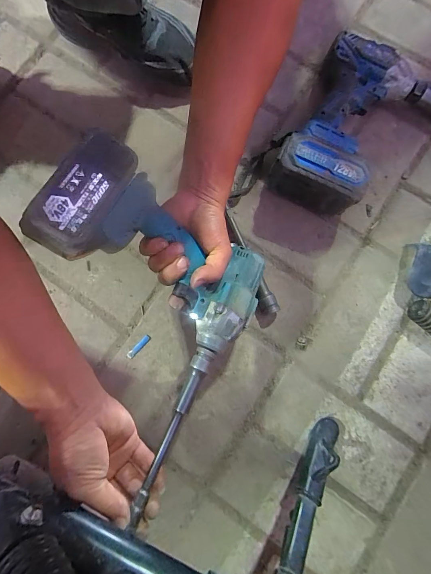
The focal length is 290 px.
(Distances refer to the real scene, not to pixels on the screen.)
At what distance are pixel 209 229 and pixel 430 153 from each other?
380mm

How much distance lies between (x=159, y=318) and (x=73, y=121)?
0.338m

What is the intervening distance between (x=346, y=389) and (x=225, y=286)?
0.732ft

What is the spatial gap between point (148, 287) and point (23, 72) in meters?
0.415

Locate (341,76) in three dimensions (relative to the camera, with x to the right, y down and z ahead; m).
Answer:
(0.181, -0.306, 0.397)

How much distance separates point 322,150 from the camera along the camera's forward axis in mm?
348

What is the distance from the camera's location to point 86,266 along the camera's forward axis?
42.0 cm

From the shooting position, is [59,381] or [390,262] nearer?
[59,381]

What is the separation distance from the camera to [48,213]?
0.228 meters

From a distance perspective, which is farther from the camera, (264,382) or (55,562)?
(264,382)

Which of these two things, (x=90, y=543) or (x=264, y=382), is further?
(x=264, y=382)

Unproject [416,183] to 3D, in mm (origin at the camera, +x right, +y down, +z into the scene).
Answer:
(300, -156, 428)

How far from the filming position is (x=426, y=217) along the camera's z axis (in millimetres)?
421

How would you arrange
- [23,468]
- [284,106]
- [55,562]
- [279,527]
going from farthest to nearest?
[284,106], [279,527], [23,468], [55,562]

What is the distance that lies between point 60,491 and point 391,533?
1.269 ft

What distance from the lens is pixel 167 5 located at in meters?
0.467

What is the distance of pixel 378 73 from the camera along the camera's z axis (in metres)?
0.378

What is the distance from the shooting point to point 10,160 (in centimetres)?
43.6

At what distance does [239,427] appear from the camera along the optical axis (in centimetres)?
39.9

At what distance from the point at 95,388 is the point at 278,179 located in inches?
12.51

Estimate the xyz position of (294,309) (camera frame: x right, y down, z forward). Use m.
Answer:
(0.110, 0.029, 0.412)

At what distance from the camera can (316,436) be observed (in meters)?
0.386

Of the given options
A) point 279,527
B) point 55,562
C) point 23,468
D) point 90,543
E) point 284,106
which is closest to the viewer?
point 55,562
